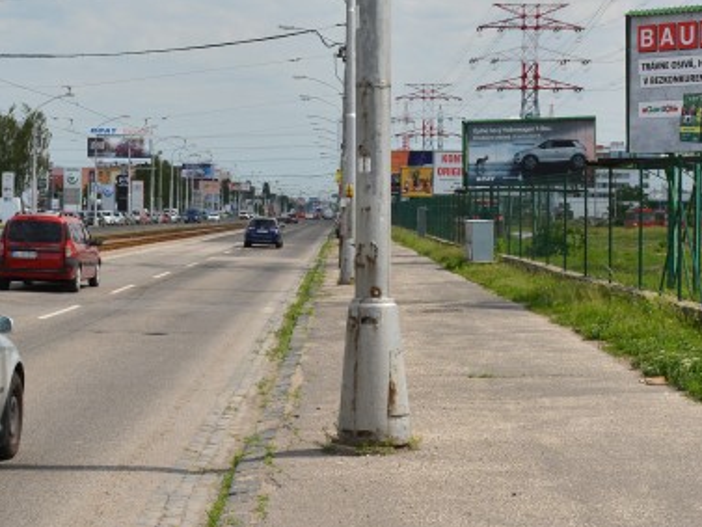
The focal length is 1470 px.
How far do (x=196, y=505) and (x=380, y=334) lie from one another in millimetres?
1928

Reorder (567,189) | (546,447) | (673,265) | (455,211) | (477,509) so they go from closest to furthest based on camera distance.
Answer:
(477,509)
(546,447)
(673,265)
(567,189)
(455,211)

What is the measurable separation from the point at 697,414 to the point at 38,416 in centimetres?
542

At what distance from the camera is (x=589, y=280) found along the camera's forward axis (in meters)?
26.3

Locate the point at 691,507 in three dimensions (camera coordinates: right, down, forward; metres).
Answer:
(1.88, 1.35, 8.25)

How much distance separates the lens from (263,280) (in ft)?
129

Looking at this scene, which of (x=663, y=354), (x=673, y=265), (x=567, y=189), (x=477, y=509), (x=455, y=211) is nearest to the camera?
(x=477, y=509)

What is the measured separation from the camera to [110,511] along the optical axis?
8629mm

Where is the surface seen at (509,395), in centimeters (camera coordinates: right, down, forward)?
(141, 118, 1323)

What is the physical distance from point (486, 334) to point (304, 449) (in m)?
10.1

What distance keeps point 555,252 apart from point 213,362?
1915cm

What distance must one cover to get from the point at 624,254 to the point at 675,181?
4656 mm

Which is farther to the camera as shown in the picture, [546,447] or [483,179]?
[483,179]

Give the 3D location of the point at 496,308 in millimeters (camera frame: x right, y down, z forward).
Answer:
(2515, 769, 25590)

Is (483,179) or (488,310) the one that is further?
(483,179)

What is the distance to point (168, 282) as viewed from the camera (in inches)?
1428

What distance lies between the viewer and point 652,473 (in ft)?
30.3

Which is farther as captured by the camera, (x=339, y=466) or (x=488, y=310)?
(x=488, y=310)

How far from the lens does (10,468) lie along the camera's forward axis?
9.87 m

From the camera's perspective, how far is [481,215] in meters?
60.0

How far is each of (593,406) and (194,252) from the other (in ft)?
161

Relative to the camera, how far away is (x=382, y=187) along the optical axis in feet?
34.3

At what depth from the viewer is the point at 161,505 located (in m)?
8.87
